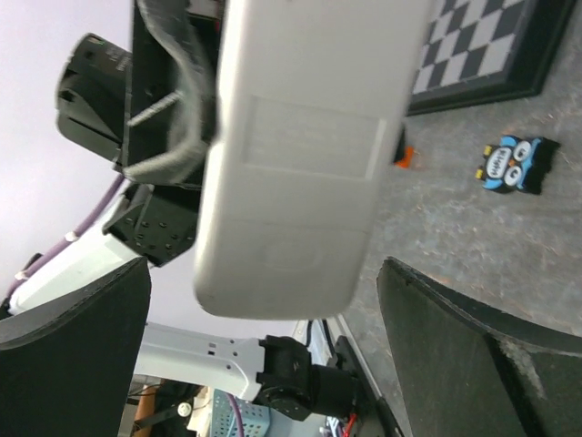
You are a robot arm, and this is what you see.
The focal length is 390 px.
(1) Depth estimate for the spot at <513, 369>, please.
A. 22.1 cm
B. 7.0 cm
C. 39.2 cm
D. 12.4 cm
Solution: B
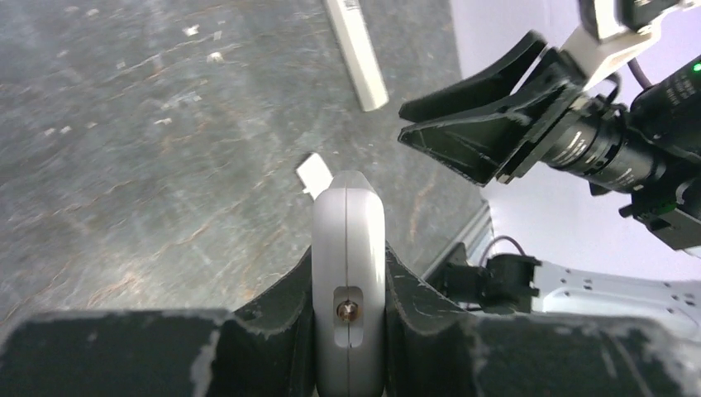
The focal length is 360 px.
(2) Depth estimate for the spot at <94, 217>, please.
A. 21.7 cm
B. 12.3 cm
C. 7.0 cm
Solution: A
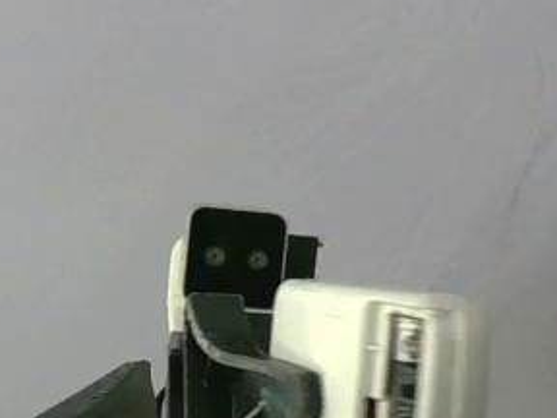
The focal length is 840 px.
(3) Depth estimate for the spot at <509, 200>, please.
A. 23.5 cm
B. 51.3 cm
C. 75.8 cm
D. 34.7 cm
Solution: C
